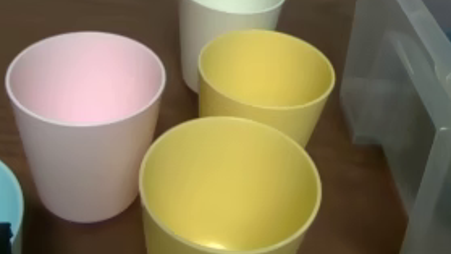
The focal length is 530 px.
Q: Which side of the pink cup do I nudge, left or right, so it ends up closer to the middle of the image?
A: left
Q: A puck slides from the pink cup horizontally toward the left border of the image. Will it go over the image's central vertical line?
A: no
